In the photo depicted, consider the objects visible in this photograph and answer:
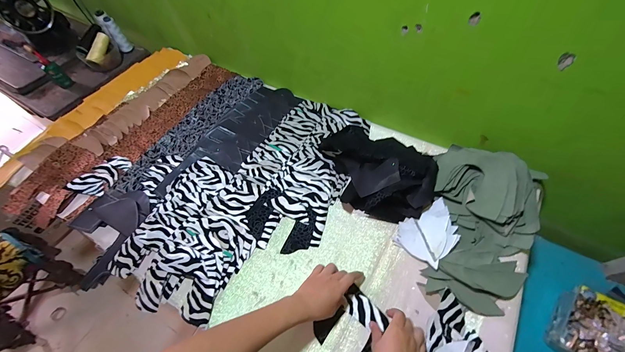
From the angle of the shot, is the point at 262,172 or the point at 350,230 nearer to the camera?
the point at 350,230

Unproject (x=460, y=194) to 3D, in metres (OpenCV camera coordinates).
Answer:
(0.309, 0.040, 0.556)

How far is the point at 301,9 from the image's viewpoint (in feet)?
2.081

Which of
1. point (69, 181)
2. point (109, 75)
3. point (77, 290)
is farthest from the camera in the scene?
point (77, 290)

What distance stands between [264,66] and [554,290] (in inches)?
37.46

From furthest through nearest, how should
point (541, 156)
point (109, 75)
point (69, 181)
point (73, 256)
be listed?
point (73, 256) → point (109, 75) → point (69, 181) → point (541, 156)

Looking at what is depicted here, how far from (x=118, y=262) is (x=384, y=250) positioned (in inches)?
21.96

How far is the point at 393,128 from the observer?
713mm

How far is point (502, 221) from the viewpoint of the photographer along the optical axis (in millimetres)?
512

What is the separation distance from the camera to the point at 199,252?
542 millimetres

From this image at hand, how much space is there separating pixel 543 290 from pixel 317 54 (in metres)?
0.790

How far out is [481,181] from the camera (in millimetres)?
562

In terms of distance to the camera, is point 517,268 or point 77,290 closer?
point 517,268

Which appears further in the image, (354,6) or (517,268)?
(354,6)

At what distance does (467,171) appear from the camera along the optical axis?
578mm

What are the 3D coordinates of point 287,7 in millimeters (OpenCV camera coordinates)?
(-59, -400, 633)

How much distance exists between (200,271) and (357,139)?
43.9 centimetres

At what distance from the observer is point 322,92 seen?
0.758 metres

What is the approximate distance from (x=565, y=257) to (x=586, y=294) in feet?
0.369

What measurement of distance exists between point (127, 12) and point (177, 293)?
1.092 m

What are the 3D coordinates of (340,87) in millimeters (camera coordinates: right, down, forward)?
(78, -245, 733)

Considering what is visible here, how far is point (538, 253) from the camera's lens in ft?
2.110

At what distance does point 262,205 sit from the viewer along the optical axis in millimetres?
599
